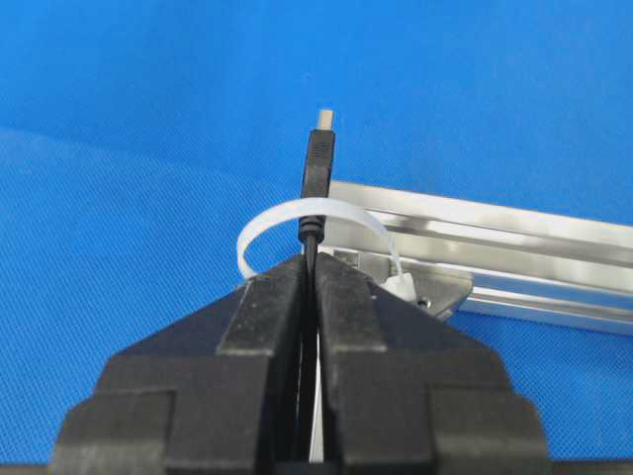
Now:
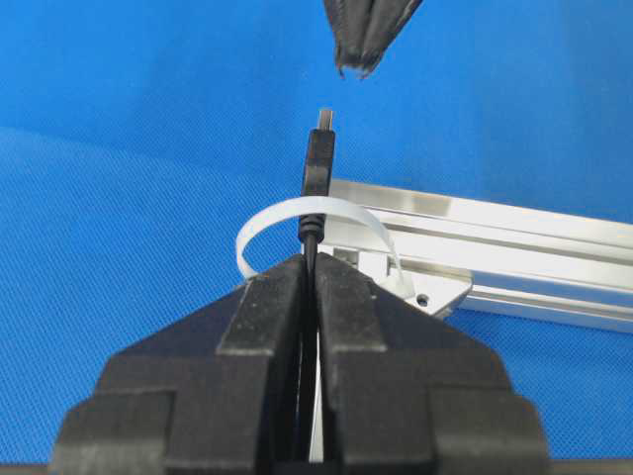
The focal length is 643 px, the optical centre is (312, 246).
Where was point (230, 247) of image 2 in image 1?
[231, 249]
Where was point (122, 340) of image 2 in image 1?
[122, 342]
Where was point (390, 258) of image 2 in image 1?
[390, 260]
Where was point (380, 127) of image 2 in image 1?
[380, 127]
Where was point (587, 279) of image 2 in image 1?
[587, 281]
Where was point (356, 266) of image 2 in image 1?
[356, 267]
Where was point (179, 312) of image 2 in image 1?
[180, 313]
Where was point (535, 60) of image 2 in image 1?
[536, 61]
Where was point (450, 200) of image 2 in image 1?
[451, 202]
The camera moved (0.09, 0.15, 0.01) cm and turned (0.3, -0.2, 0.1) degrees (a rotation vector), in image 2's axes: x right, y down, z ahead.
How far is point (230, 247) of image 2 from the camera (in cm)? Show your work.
Same point in image 1: (231, 249)
Lens distortion: small
Corrected for the turn = (231, 249) rotated by (-0.3, 0.2, -0.1) degrees = (233, 253)
Disparity in y = 253 - 247 = 6 px, too small to triangulate
Depth ≈ 23.3 cm
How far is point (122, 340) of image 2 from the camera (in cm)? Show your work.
Same point in image 1: (122, 342)
Lens distortion: small
Corrected for the turn = (122, 342) rotated by (-0.3, 0.2, -0.1) degrees = (124, 346)
Disparity in y = 346 - 340 = 6 px, too small to triangulate
Depth ≈ 21.1 cm
